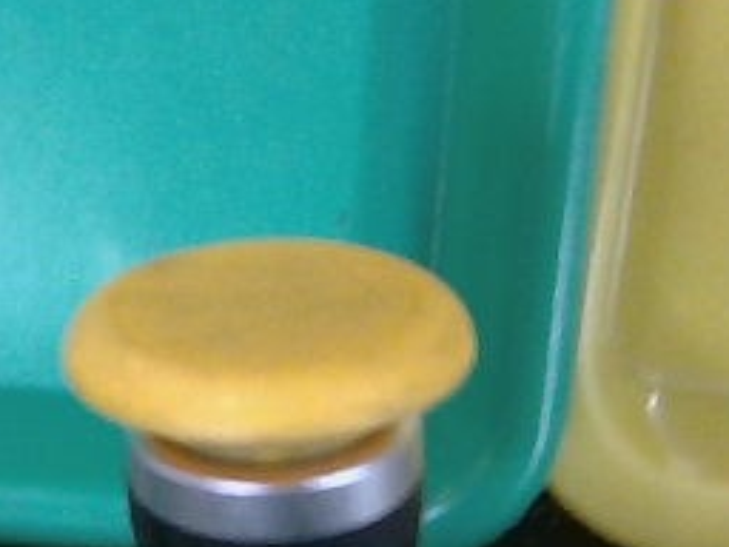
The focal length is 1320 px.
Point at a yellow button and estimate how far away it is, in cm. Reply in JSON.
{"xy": [249, 351], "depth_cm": 13.1}
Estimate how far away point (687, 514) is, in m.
0.253
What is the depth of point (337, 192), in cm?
26.0
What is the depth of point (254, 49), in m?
0.259
